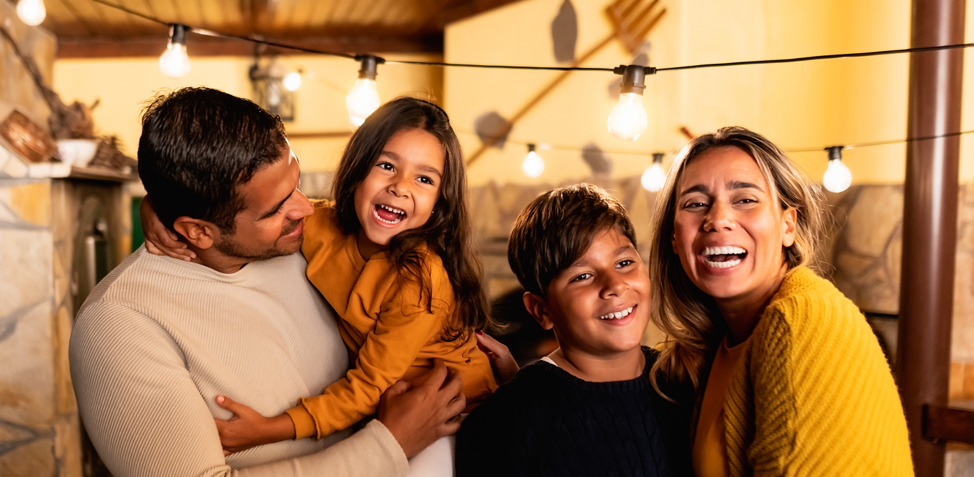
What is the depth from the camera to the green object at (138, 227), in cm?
429.3
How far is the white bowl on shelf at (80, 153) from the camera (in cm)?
336.5
